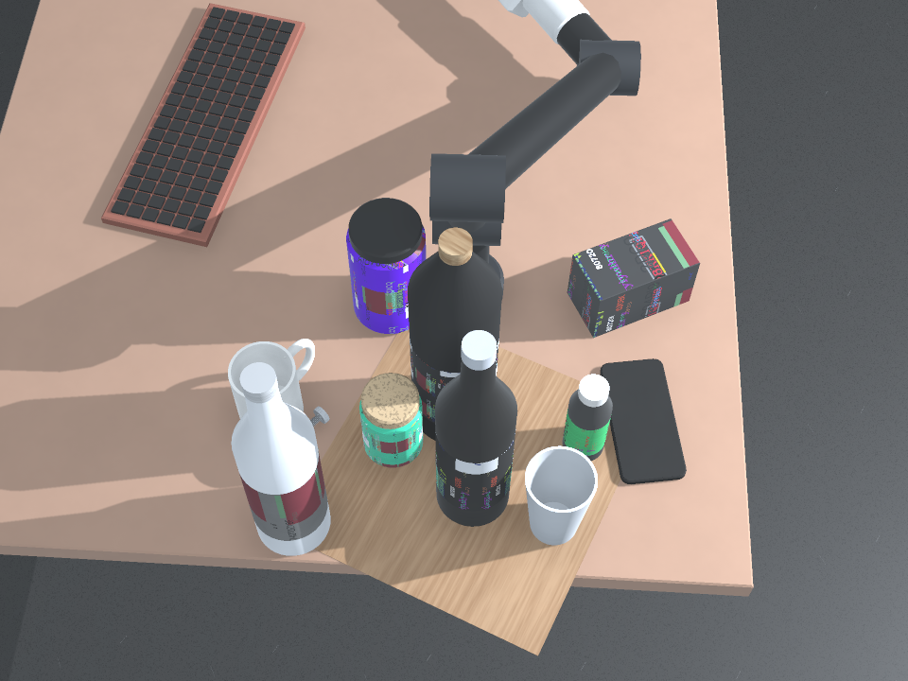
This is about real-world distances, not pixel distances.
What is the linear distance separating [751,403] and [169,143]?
3.954 ft

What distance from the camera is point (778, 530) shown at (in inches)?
87.35

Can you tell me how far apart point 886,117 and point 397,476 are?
171.5 cm

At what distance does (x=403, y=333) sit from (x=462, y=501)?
0.25 metres

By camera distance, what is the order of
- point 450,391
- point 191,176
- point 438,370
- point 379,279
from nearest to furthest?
point 450,391
point 438,370
point 379,279
point 191,176

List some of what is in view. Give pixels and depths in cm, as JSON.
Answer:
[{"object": "jar", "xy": [384, 261], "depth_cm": 134.5}, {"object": "box", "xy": [632, 277], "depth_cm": 141.7}]

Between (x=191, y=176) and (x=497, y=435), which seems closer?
(x=497, y=435)

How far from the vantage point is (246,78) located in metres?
1.64

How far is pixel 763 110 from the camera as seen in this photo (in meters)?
2.69

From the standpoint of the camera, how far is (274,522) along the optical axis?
1.26 metres

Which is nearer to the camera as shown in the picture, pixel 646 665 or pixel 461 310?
pixel 461 310

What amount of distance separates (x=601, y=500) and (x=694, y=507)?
0.318ft

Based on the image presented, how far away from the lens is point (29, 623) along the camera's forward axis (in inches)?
83.77

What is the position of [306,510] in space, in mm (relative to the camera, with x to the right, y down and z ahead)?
(-140, 162, 1256)

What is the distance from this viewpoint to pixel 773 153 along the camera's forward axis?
2634 millimetres

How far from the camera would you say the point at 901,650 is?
6.934 feet

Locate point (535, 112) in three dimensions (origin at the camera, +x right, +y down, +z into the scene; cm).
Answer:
(8.6, -23.9, 137.9)

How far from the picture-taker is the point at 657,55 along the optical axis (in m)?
1.69
